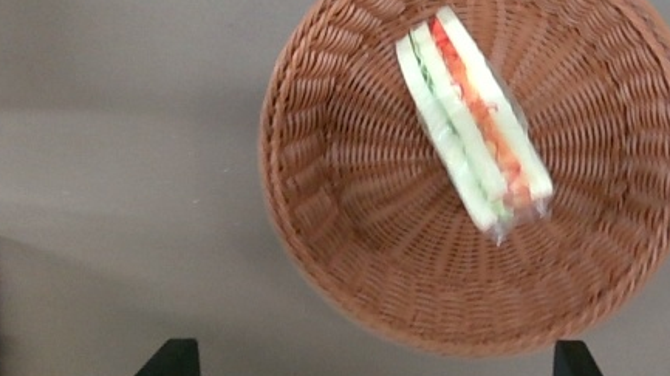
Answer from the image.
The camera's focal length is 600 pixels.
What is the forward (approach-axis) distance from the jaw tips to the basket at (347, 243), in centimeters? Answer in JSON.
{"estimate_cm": 28.6}
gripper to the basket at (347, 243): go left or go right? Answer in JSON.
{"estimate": "left"}
